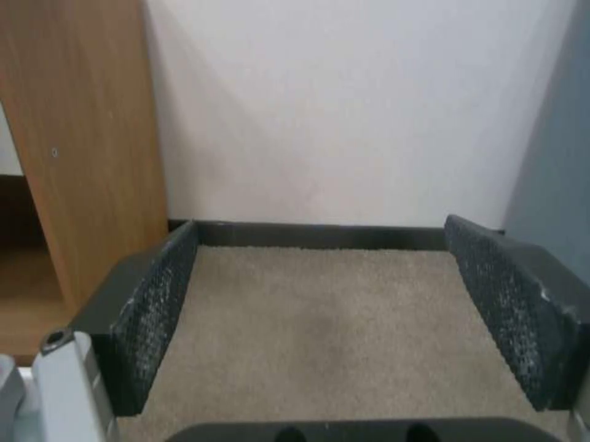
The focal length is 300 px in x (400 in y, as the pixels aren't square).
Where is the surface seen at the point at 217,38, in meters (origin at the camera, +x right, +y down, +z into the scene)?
(-0.152, -0.273, 0.584)

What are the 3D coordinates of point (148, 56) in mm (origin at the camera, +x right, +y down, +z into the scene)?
(-292, -250, 590)

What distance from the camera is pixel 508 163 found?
70.0 centimetres

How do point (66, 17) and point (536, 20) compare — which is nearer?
point (66, 17)

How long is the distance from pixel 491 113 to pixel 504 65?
0.077 meters

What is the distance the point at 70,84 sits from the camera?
375mm

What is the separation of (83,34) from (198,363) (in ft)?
1.360

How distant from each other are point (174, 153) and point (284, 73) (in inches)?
11.12

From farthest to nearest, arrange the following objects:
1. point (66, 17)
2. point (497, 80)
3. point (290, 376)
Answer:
point (497, 80)
point (290, 376)
point (66, 17)

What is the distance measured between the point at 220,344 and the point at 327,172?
1.198 feet

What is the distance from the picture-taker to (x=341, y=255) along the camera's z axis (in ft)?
2.448

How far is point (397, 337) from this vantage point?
1.904 ft

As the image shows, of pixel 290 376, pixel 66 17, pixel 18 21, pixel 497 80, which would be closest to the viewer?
pixel 18 21

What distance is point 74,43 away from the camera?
14.97 inches

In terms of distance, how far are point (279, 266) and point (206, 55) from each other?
1.241ft

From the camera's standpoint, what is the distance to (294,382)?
50.7 centimetres

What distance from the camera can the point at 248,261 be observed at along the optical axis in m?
0.719

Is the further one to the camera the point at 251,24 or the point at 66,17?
the point at 251,24

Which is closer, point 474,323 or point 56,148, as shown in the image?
point 56,148

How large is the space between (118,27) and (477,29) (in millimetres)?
665

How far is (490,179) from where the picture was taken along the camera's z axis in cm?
71.6

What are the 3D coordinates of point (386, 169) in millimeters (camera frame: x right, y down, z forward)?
(216, -94, 699)

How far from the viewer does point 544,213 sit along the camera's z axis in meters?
0.617
